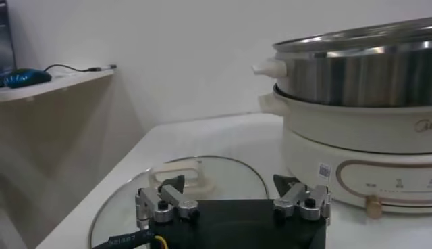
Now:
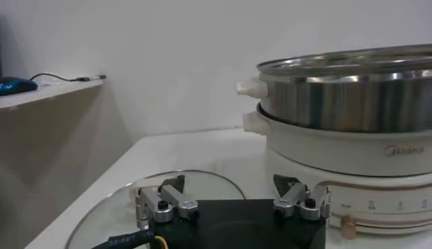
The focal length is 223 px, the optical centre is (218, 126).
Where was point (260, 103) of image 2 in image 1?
[276, 84]
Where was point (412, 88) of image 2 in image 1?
out of view
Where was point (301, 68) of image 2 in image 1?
[321, 42]
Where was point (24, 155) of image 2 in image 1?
[42, 146]
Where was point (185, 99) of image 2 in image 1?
[197, 86]
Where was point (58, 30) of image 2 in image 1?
[67, 21]
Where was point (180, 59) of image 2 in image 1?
[190, 45]
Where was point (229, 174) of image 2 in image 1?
[245, 158]
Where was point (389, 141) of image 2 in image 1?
[421, 115]
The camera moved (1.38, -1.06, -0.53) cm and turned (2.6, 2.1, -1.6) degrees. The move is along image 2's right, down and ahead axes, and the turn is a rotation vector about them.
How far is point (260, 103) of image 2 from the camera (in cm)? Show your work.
Match in image 1: (276, 84)
Lens distortion: small
Without the rotation = (276, 84) rotated by (-2.6, -2.1, 1.6) degrees = (268, 96)
Shift in x = 268 - 260 = 8 px, too small to triangulate
Estimated depth ≈ 38.2 cm
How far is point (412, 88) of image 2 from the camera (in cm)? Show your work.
Match in image 1: out of view, so can't triangulate
Estimated depth ≈ 21.3 cm
